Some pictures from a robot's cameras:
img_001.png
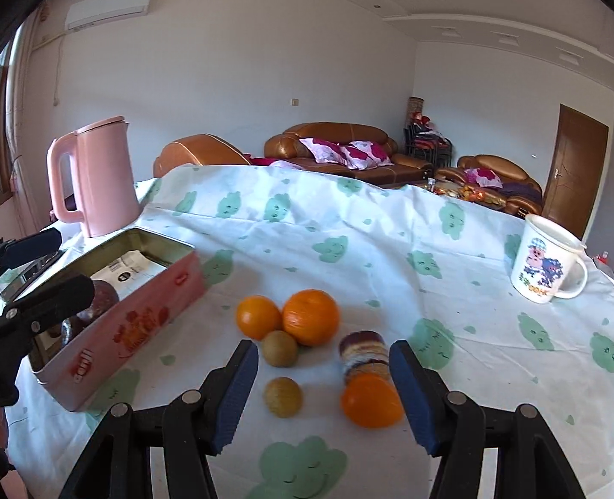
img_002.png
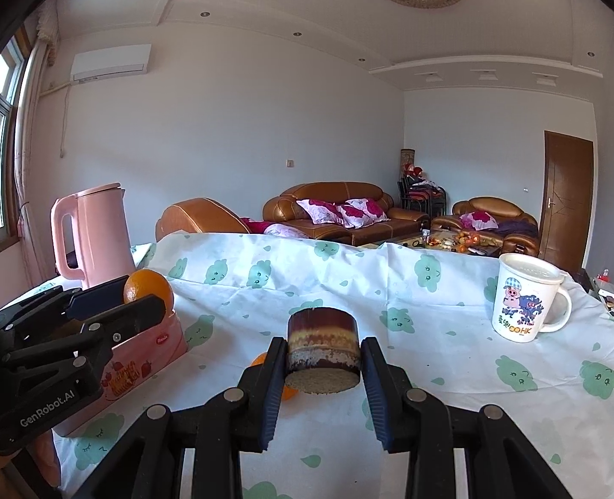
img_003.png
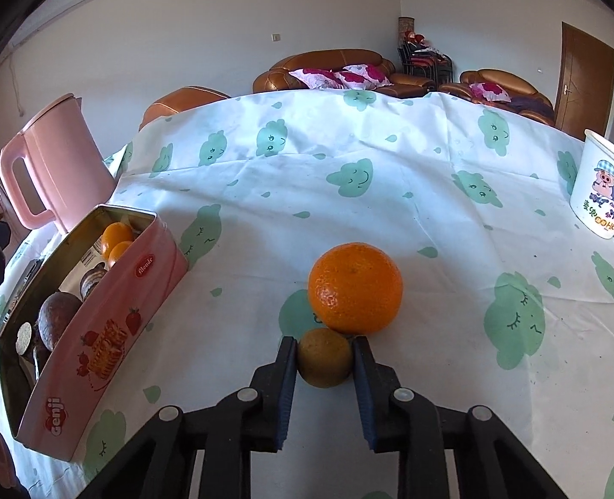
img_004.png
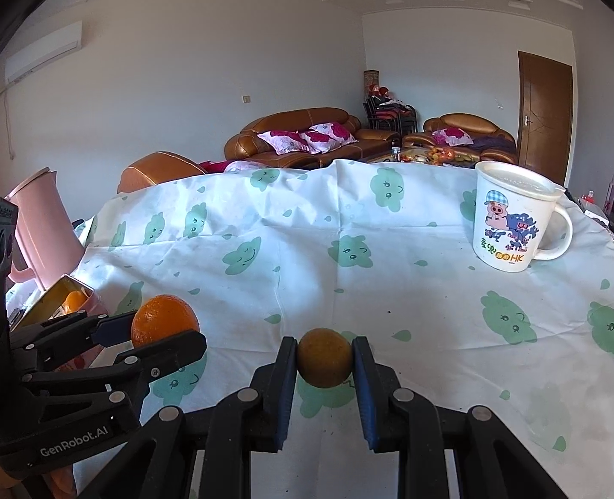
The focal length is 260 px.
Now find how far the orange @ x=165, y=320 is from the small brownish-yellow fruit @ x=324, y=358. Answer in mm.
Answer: Roughly 91 millimeters in a straight line.
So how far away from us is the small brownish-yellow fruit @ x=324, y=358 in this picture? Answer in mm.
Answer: Roughly 101 millimeters from the viewpoint.
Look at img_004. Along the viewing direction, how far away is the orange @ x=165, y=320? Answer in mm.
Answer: Its depth is about 128 millimeters.
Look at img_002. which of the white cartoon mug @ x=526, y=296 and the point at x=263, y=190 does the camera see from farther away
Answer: That's the point at x=263, y=190.
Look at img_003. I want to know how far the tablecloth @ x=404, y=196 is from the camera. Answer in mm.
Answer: Roughly 207 millimeters from the viewpoint.
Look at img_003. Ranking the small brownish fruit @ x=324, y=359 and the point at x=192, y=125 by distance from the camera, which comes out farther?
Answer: The point at x=192, y=125 is further.
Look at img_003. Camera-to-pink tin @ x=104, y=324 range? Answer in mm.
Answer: Maybe 119 millimeters.
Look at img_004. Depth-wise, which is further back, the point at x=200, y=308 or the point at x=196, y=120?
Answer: The point at x=196, y=120 is farther.
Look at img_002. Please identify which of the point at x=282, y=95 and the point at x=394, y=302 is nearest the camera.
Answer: The point at x=394, y=302, by the look of it.
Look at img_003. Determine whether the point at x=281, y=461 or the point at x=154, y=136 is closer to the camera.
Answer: That would be the point at x=281, y=461.
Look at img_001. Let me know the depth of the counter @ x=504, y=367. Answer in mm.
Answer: It's roughly 166 millimeters from the lens.
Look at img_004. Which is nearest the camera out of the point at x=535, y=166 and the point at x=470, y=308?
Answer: The point at x=470, y=308, it seems.
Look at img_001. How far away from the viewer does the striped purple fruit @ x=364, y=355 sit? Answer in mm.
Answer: Around 155 millimeters.
